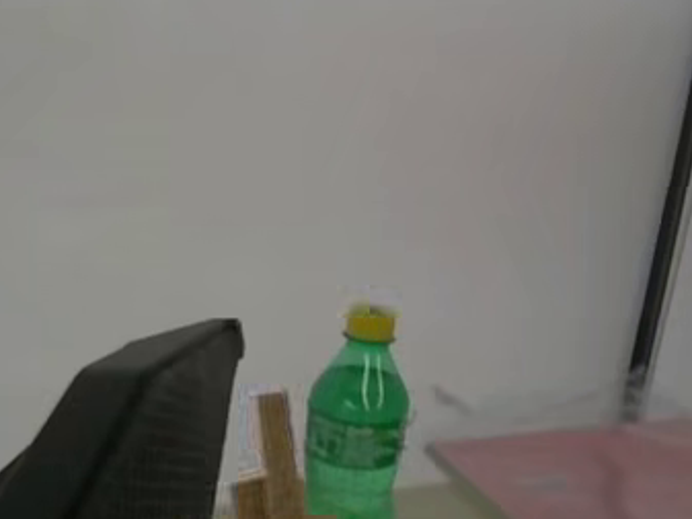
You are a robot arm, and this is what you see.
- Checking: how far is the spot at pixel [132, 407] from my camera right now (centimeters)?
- Looks like 7.3 centimetres.
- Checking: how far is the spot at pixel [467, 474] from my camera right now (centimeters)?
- Looks like 60.6 centimetres.
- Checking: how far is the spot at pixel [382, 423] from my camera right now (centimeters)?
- Looks like 48.5 centimetres.
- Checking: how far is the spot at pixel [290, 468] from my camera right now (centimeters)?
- Looks like 14.8 centimetres.
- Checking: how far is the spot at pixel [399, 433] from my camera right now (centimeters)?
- Looks like 49.2 centimetres.
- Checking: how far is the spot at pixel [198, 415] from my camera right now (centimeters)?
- Looks like 8.9 centimetres.
